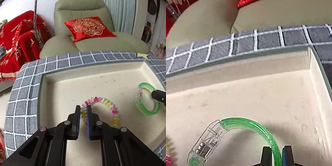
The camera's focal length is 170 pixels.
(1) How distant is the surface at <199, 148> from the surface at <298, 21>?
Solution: distance from the surface at <298, 21> to the surface at <199, 148> is roughly 43.0 cm
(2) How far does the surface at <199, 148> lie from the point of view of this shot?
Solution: Along the camera's viewing axis, the surface at <199, 148> is 14.1 cm out.
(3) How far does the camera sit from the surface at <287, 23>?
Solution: The surface at <287, 23> appears at a camera distance of 46.1 cm.
